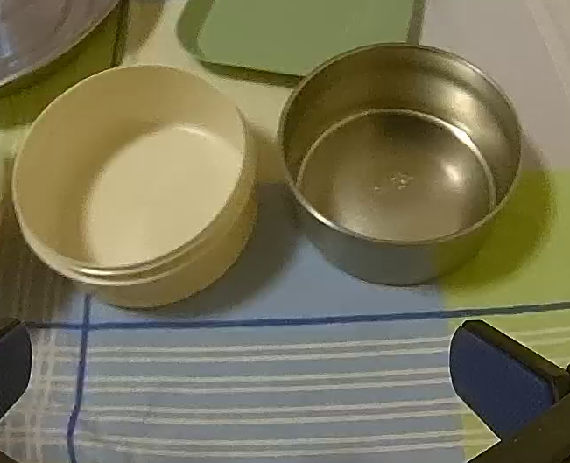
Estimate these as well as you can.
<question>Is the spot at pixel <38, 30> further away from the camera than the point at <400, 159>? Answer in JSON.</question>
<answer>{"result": true}</answer>
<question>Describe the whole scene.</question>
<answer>A cream-coloured round container and a shiny metal bowl stand open and empty on a blue, green and white tablecloth with stripes. A green flat object lies behind them, and part of a round, greyish item shows in the top left corner. The dark blue-padded tips of a gripper reach in from the lower left and right edges.</answer>
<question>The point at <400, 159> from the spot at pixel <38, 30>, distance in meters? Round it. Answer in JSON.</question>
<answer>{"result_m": 0.26}</answer>
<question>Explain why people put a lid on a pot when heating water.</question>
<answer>A lid traps heat and steam, so the water comes to the boil faster and uses less energy.</answer>
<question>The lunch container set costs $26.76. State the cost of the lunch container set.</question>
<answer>The lunch container set costs $26.76.</answer>
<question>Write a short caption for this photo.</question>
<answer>Two empty round containers sit side by side on a patterned tablecloth.</answer>
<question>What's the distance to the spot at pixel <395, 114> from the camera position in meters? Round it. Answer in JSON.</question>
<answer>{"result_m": 0.35}</answer>
